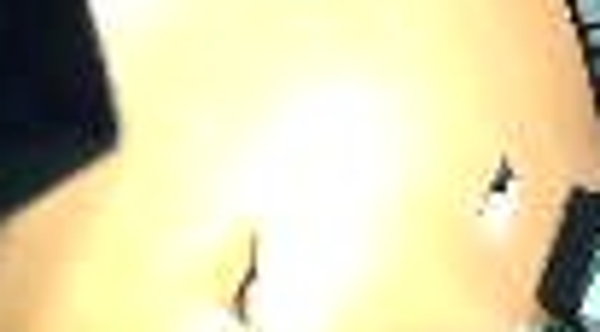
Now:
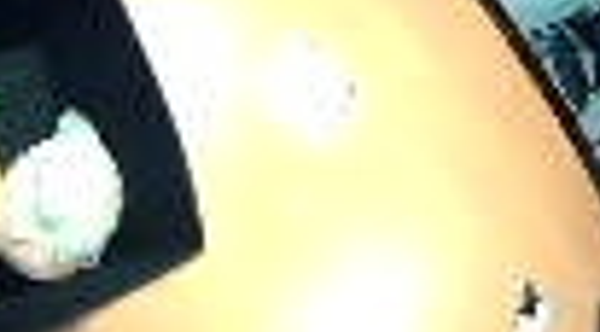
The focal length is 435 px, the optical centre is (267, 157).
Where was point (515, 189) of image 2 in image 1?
[508, 58]
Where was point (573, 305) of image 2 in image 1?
[543, 187]
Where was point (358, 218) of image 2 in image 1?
[336, 72]
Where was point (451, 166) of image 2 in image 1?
[446, 23]
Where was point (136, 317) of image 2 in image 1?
[74, 182]
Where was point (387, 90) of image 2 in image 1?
out of view
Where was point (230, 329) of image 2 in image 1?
[182, 192]
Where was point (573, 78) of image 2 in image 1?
out of view
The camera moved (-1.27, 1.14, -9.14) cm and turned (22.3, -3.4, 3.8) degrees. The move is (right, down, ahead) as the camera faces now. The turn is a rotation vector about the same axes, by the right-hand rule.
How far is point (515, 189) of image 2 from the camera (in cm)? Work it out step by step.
In image 1: (508, 58)
Lens distortion: too large to triangulate
Depth by eye: about 98.8 cm
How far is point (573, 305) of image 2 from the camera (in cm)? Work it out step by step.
In image 1: (543, 187)
Lens distortion: too large to triangulate
Depth by eye: about 106.1 cm
